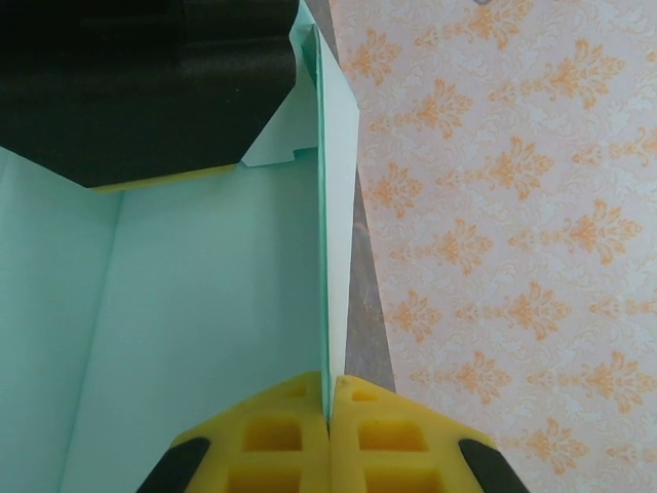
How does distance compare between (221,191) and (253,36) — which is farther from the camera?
(221,191)

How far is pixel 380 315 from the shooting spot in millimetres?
451

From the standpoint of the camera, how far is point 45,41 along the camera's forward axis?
6.4cm

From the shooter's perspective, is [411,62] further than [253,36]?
Yes

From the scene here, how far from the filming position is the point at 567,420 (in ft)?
1.312

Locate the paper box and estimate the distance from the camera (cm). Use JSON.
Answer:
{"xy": [205, 299], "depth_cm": 14.1}

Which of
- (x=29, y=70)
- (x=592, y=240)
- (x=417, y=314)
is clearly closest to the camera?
(x=29, y=70)

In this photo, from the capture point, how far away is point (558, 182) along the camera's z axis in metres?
0.372

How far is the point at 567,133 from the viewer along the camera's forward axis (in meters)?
0.364

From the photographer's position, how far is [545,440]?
41.1 cm

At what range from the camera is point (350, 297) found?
0.386m

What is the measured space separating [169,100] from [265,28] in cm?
2.2

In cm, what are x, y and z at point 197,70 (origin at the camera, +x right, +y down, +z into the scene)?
(-2.5, -3.2, 7.4)

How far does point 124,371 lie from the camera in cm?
14.3

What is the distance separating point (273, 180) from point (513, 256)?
327 millimetres

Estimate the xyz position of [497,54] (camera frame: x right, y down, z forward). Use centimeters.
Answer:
(15.6, -17.9, 37.8)

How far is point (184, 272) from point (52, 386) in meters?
0.058

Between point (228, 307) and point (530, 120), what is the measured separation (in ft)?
1.155
